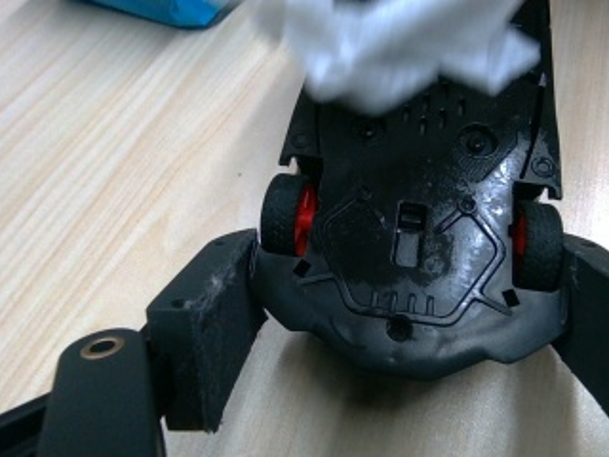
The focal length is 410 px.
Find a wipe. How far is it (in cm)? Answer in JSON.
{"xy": [373, 48], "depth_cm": 8.5}
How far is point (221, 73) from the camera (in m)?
0.176
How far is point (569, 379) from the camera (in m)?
0.099
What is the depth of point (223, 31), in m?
0.192
